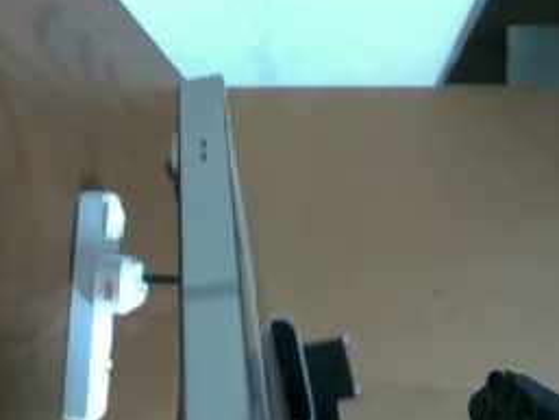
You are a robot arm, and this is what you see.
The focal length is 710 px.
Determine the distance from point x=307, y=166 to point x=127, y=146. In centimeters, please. Around 34.0 centimeters.
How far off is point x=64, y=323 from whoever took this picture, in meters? Around 0.605 meters.
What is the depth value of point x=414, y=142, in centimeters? Around 102.6 centimeters.
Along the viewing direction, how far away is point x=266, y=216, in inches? Around 40.8 inches.
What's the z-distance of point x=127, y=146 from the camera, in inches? Around 30.2 inches.
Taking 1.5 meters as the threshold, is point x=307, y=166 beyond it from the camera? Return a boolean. False
